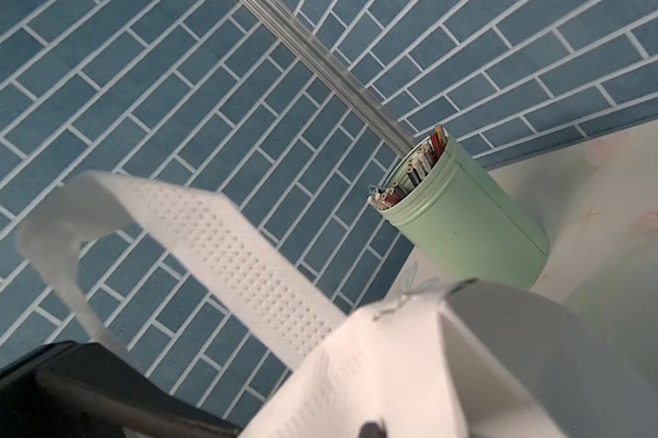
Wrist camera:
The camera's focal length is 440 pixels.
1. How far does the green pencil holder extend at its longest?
It's about 15.7cm long.
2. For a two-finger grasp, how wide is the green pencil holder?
It's about 9.9cm across.
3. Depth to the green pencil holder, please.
Estimated at 43.2cm.
